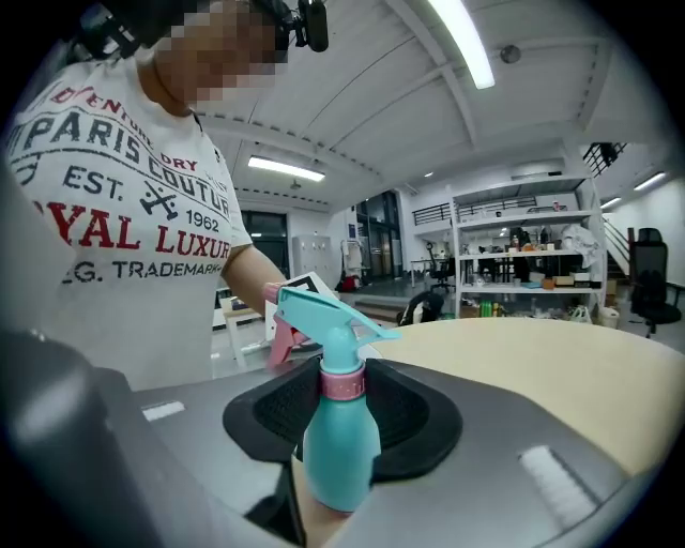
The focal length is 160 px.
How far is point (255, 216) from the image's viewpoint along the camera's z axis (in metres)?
3.54

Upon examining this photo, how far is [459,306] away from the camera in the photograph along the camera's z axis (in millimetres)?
1908

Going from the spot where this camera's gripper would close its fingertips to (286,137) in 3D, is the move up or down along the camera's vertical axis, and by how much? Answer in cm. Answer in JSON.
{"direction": "up", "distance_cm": 193.8}

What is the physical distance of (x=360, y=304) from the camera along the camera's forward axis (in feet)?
11.08

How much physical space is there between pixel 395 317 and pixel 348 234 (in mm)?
3298

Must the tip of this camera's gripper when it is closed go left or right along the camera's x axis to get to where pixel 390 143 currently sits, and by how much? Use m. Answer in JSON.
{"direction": "right", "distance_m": 0.741}

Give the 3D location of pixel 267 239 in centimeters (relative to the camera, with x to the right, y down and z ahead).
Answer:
(-190.3, -95.8, 374.2)

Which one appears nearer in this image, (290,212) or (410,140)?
(410,140)

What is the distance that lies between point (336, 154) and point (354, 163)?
417mm

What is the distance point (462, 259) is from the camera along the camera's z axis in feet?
6.07

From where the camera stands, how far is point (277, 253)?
3.93 metres

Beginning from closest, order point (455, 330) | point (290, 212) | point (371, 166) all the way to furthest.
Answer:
1. point (455, 330)
2. point (371, 166)
3. point (290, 212)

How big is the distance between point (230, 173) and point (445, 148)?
3.76 m

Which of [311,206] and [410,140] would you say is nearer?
[410,140]

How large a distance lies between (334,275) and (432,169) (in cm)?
350.8

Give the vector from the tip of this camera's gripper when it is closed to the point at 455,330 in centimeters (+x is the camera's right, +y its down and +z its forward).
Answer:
(37.7, 12.1, 35.0)

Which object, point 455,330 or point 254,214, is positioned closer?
point 455,330

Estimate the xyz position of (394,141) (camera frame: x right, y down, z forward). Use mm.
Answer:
(789, -2106, 2001)

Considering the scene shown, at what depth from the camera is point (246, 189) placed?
2.91 meters

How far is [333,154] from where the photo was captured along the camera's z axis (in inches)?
87.06

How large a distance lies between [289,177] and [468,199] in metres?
3.13

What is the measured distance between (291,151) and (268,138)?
0.54 m

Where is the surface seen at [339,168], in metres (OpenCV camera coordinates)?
(-0.061, -1.861, 2.441)

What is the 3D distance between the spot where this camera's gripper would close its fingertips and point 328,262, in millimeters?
3934

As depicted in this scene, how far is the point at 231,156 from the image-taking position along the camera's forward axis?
1.82 metres

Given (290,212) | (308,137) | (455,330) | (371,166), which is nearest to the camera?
(455,330)

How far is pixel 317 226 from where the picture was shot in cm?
431.2
